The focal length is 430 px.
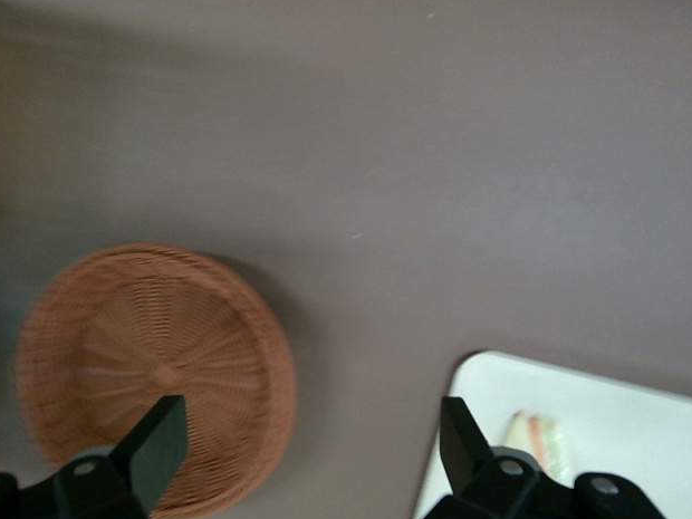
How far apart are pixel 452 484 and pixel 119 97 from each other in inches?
19.53

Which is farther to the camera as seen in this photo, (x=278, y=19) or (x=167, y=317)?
(x=167, y=317)

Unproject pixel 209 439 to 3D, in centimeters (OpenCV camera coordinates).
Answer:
(-15.3, 20.1, 48.2)

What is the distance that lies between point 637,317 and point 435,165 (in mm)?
263

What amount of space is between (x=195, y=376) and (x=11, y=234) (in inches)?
10.43

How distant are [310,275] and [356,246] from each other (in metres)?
0.058

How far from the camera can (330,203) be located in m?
0.458

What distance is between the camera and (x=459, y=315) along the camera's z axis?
1.509 ft

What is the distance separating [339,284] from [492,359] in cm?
18.2

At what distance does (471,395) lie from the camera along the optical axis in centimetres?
46.5

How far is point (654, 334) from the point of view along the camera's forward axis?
44.6 cm

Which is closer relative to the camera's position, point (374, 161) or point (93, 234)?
point (374, 161)

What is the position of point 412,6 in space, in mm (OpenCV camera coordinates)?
(66, -253, 431)

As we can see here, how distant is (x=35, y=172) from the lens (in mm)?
480

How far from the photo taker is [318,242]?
46.3cm

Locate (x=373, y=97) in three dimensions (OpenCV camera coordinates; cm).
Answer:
(2.8, -16.6, 44.3)

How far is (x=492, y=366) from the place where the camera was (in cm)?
46.0

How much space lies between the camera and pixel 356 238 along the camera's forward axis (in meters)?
0.460

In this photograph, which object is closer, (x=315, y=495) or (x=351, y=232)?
(x=351, y=232)

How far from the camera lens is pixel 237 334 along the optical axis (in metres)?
0.465

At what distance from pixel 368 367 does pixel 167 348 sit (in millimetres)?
222
